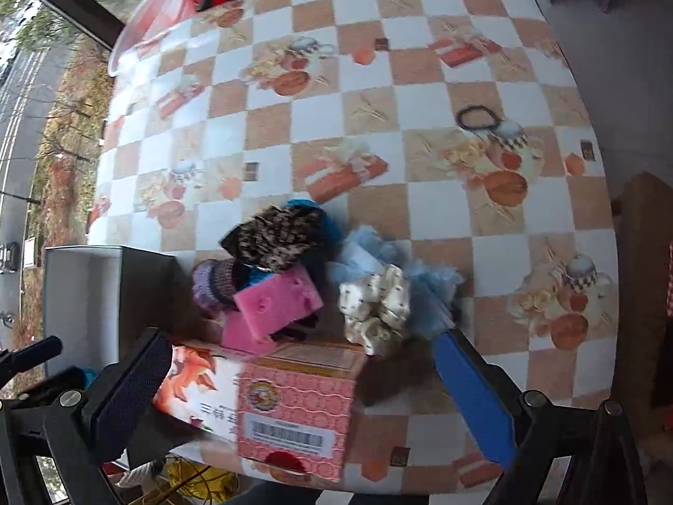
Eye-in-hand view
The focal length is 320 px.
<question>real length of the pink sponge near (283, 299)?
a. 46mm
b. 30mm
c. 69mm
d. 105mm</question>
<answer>c. 69mm</answer>
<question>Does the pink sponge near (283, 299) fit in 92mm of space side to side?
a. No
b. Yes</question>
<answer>b. Yes</answer>
